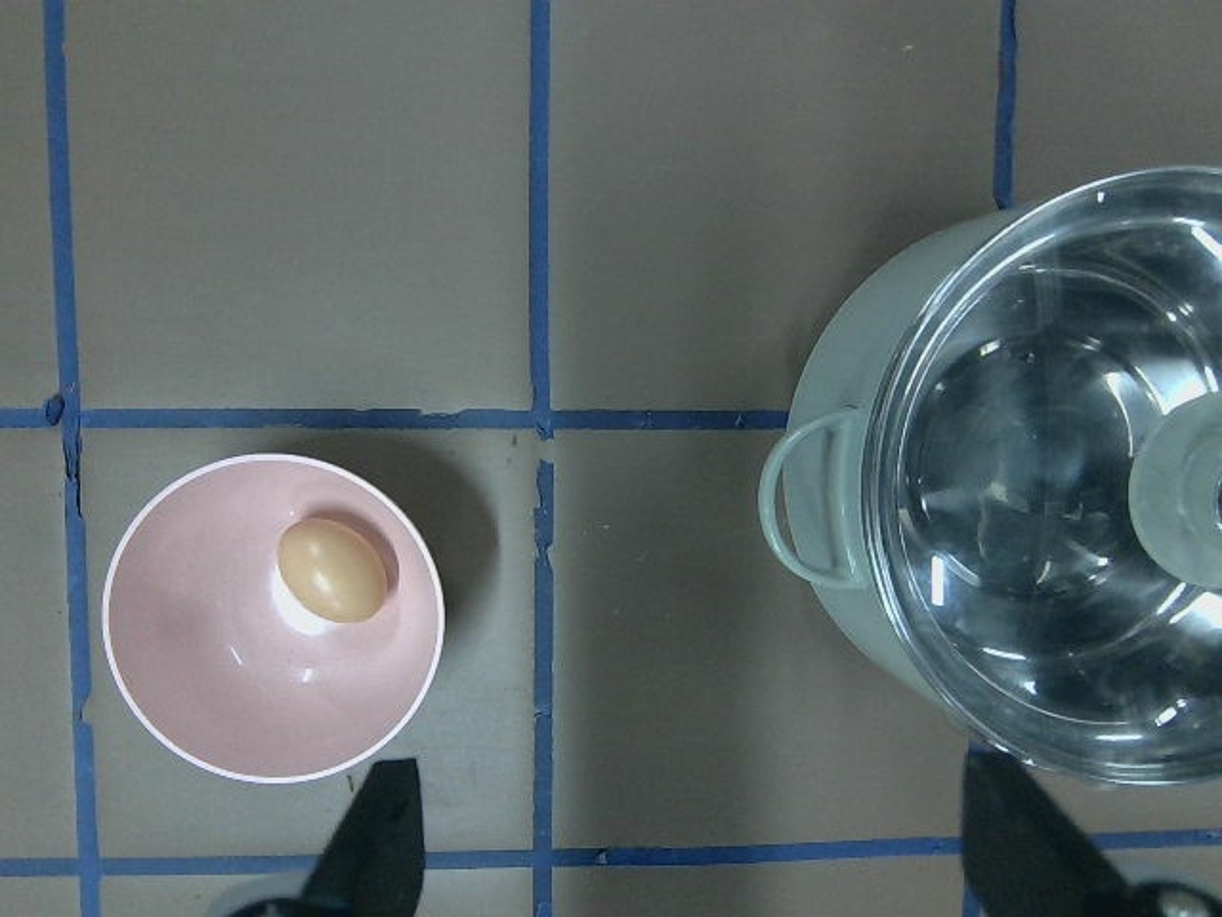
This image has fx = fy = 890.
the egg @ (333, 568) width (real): 4.1 cm
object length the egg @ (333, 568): 5.8 cm
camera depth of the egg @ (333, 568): 42.4 cm
